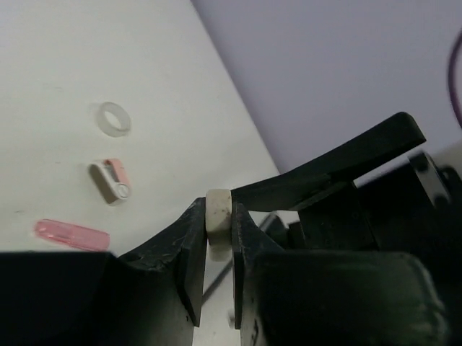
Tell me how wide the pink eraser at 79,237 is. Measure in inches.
1.0 inches
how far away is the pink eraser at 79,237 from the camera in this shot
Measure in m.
0.341 meters
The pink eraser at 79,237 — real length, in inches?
3.4 inches
